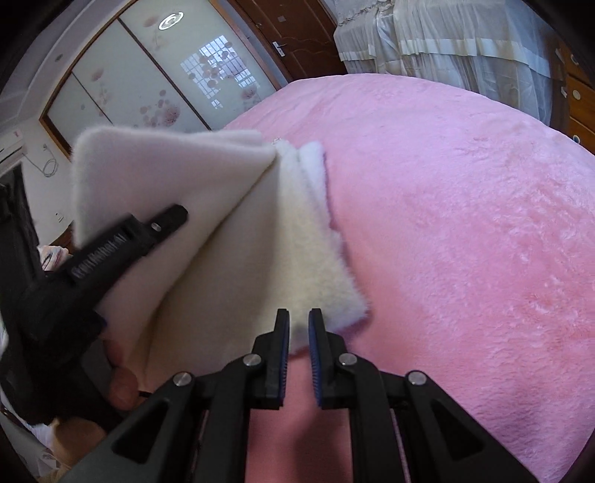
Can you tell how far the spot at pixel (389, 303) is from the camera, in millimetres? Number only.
123
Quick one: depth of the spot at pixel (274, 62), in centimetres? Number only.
180.0
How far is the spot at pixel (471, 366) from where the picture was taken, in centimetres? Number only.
7.8
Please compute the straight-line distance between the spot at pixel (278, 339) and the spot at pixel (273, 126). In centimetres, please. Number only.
52.8
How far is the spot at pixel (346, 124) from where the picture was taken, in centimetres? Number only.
28.9
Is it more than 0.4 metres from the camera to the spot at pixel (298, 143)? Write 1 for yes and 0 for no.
0
